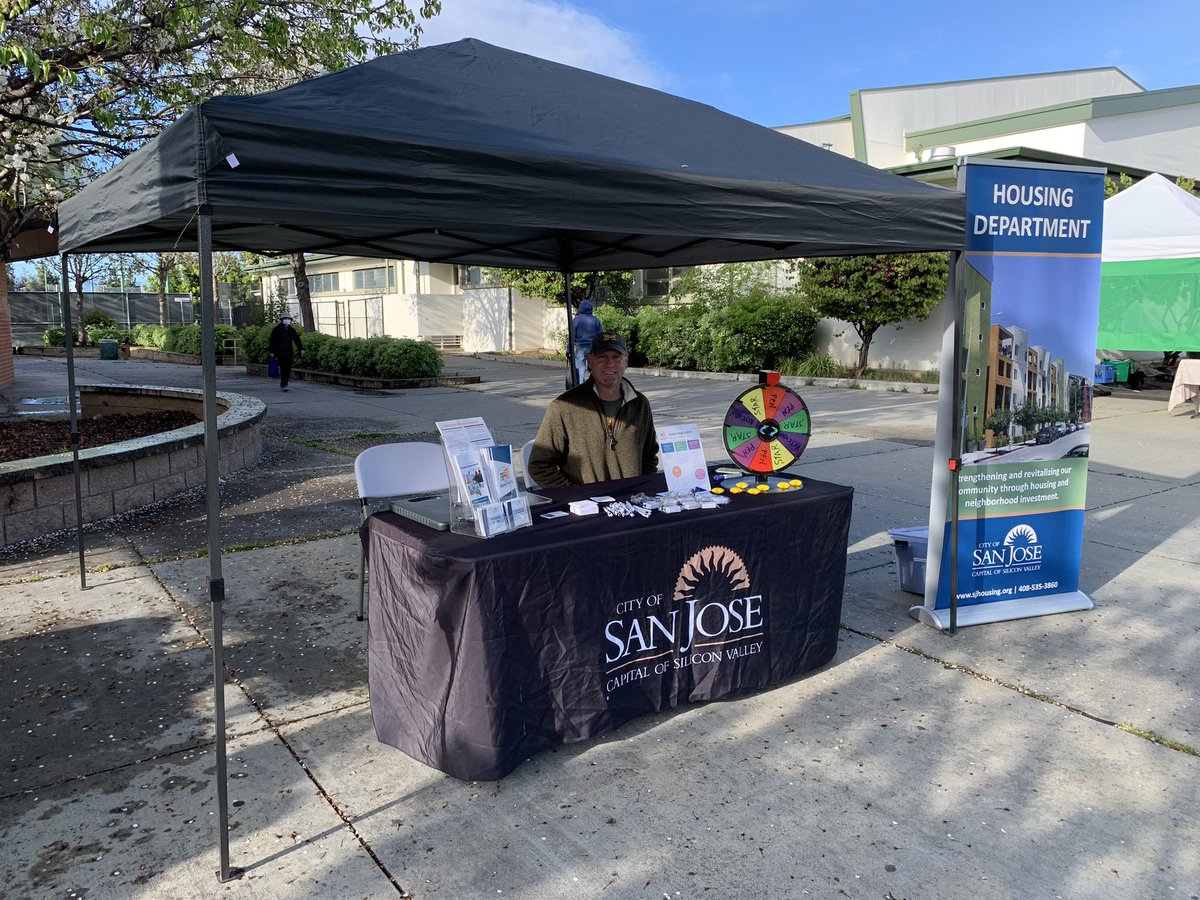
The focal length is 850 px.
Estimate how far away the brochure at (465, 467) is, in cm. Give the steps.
Endpoints: (458, 419), (476, 507)
Actual span ≈ 32.4 cm
Span in pixels = √((476 - 458)² + (507 - 419)²) = 90 px
Depth = focal length · actual span / span in pixels = 850 · 32.4 / 90 = 306.0 cm
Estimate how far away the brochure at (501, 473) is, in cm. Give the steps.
Endpoints: (494, 444), (506, 501)
Actual span ≈ 21.0 cm
Span in pixels = √((506 - 494)² + (501 - 444)²) = 58 px
Depth = focal length · actual span / span in pixels = 850 · 21.0 / 58 = 307.8 cm
